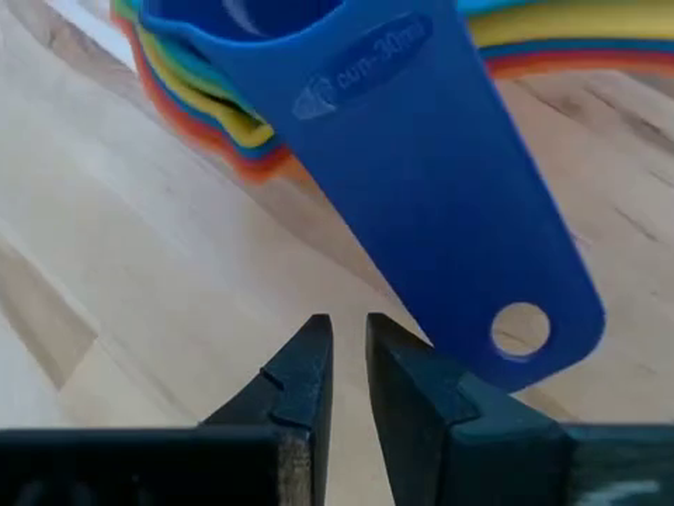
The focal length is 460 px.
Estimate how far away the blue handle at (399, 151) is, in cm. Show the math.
True size ≈ 3.3 cm
Edge pixels: (337, 208), (485, 74)
Size in pixels = √((485 − 337)² + (208 − 74)²) = 200 px
Distance = focal length × true size ÷ size in pixels = 460 × 3.3 ÷ 200 = 7.6 cm
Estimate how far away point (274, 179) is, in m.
0.166
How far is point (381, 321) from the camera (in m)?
0.100
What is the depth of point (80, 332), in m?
0.189
